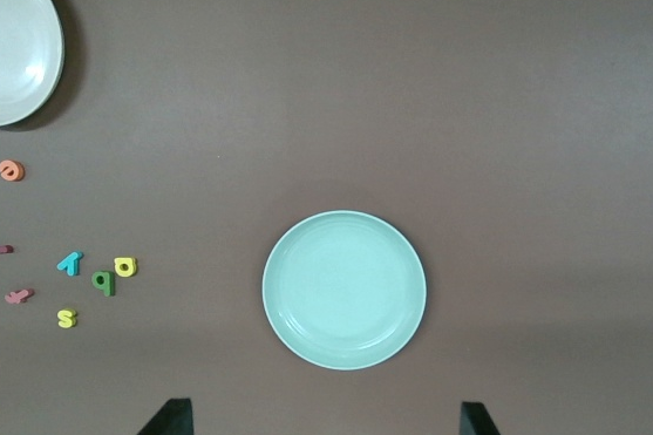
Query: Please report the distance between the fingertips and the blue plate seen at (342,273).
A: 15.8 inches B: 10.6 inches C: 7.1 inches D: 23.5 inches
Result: A: 15.8 inches
